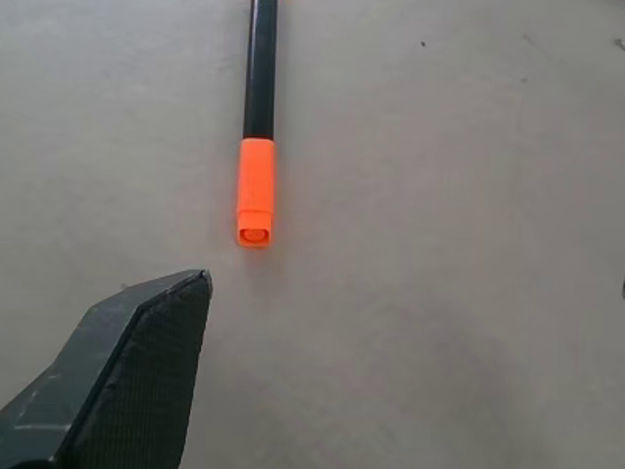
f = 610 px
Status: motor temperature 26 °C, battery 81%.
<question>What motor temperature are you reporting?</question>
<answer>My motor temperature is 26 °C.</answer>
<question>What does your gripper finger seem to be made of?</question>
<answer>Dark plastic, by the look of it.</answer>
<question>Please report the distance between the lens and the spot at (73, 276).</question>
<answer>Roughly 15.2 centimetres from the viewpoint.</answer>
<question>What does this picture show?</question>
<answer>It shows a black, pen-like object with an orange end lying on a plain grey surface, with a dark gripper finger at the lower left.</answer>
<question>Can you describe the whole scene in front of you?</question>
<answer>A slim black object with a bright orange end, which looks like a pen or marker, lies on a smooth grey surface and runs out of view at the top. Part of my dark gripper reaches in from the lower left corner. The rest of the surface is mostly bare, with a few small dark specks.</answer>
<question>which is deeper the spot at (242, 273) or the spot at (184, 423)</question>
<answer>Farther: the spot at (242, 273)</answer>
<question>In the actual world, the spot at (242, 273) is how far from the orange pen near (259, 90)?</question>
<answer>roughly 6.4 centimetres</answer>
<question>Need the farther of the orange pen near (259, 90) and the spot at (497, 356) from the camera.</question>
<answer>The orange pen near (259, 90) sits farther back.</answer>
